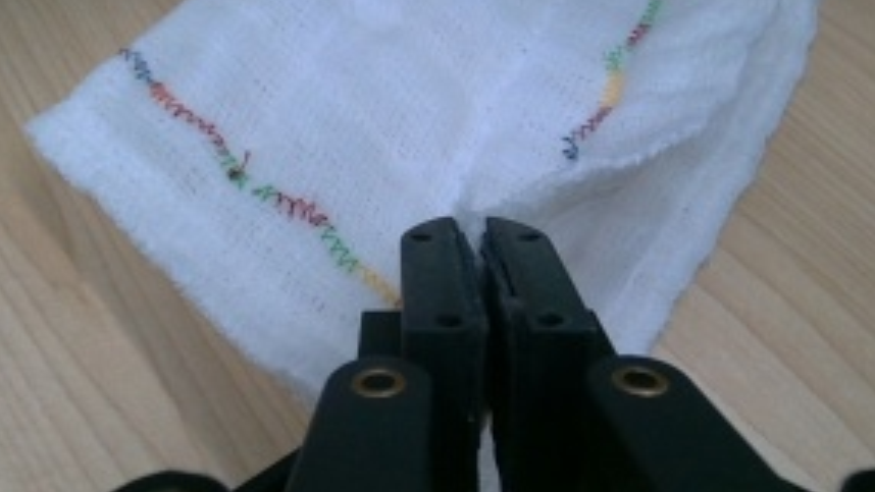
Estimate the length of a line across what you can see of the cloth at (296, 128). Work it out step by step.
Real size: about 18.4 cm
Opposite edges: (29, 128), (772, 128)
Size in the image = 772 - 29 = 743 px
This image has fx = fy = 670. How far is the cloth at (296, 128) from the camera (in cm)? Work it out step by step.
Distance = focal length * real size / size in the image = 670 * 18.4 / 743 = 16.6 cm
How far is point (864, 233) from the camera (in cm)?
17.3
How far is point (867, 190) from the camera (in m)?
0.180
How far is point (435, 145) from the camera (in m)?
0.160
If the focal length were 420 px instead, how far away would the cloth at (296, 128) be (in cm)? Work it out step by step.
Distance = focal length * real size / size in the image = 420 * 18.4 / 743 = 10.4 cm
